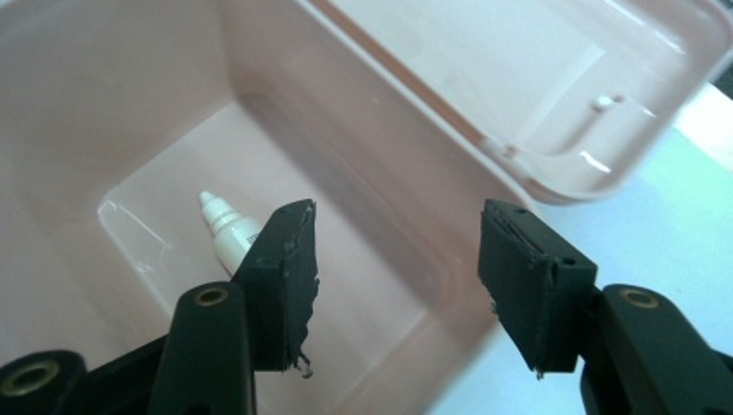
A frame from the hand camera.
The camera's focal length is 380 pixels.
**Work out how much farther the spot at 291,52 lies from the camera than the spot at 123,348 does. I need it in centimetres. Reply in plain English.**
Along the viewing axis, the spot at 291,52 lies beyond the spot at 123,348 by 2.8cm.

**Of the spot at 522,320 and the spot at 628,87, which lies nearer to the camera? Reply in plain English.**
In this photo, of the spot at 522,320 and the spot at 628,87, the one closer to the camera is the spot at 522,320.

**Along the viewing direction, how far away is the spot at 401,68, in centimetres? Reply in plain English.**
The spot at 401,68 sits 14.7cm from the camera.

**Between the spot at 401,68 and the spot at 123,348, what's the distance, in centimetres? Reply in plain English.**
The spot at 123,348 lies at a distance from the spot at 401,68 of about 17.4cm.

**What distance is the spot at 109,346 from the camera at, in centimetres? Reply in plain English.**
Measured from the camera, the spot at 109,346 is 16.3cm away.

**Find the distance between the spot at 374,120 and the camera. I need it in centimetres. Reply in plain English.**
The z-distance from the camera to the spot at 374,120 is 17.9cm.

